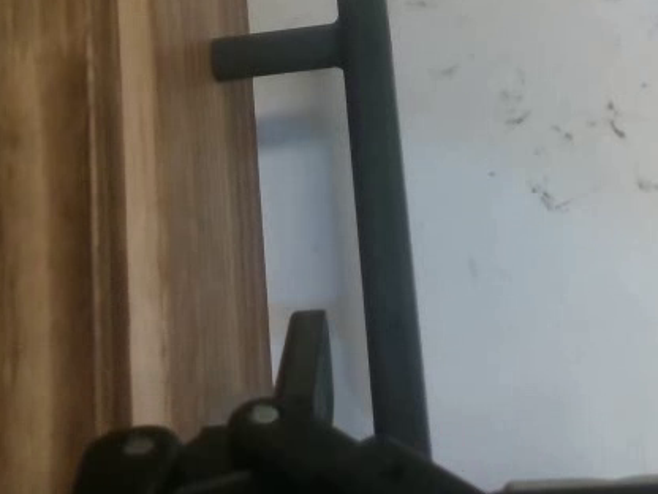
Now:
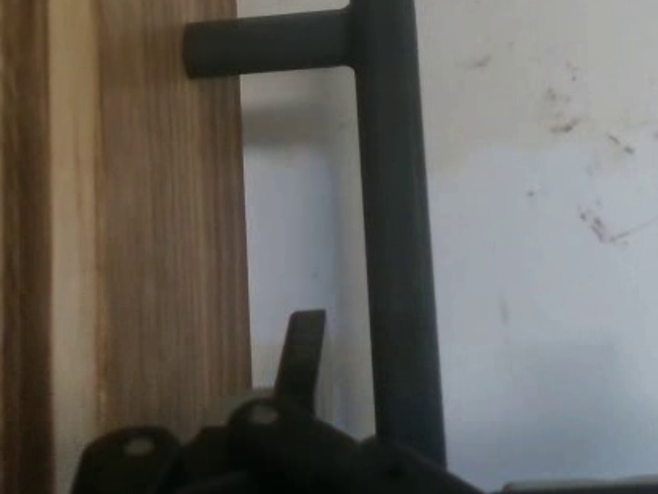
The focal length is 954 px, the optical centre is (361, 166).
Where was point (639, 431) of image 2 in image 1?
[585, 361]
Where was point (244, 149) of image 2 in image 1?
[258, 143]
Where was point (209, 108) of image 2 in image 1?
[231, 108]
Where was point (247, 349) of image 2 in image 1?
[264, 307]
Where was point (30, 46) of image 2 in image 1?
[109, 43]
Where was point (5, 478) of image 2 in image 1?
[100, 343]
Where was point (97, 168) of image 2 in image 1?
[156, 132]
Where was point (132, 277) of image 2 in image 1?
[180, 217]
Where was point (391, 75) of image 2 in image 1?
[371, 71]
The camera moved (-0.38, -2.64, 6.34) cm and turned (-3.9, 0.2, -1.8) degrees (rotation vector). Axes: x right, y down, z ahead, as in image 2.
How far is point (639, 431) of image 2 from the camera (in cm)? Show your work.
Same point in image 1: (585, 361)
Lens distortion: small
With the camera's turn undone = (585, 361) rotated by (3.9, -0.2, 1.8) degrees = (574, 301)
Disparity in y = 301 - 431 = -130 px
Pixels from centre = 301 - 166 = 135 px
Depth = (focal length × move down - pixels from centre × move ahead) / disparity = (954 × (-2.64) - 135 × 6.34) / (-130) = (-2518.56 - 855.9) / (-130) = -3374.46 / (-130) = 26.0 cm
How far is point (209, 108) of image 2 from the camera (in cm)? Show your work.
Same point in image 1: (231, 108)
Lens distortion: small
With the camera's turn undone = (231, 108) rotated by (3.9, -0.2, 1.8) degrees = (230, 38)
Disparity in y = 38 - 108 = -70 px
Pixels from centre = 38 - 166 = -128 px
Depth = (focal length × move down - pixels from centre × move ahead) / disparity = (954 × (-2.64) - (-128) × 6.34) / (-70) = (-2518.56 - (-811.52)) / (-70) = -1707.04 / (-70) = 24.4 cm
